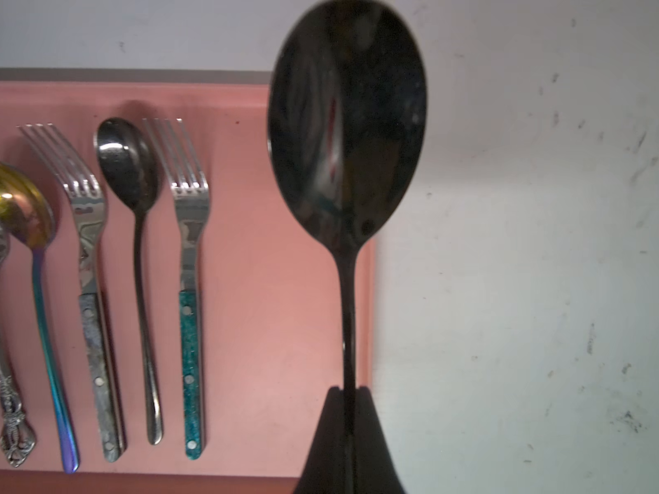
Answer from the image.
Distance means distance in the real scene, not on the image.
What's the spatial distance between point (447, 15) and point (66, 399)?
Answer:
14.5 inches
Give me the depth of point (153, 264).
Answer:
8.0 inches
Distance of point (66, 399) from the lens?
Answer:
8.6 inches
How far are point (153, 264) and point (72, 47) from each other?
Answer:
5.7 inches
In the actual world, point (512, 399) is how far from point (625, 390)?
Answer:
3.2 inches
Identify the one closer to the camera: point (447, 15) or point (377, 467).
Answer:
point (377, 467)
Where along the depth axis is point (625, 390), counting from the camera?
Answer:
7.4 inches
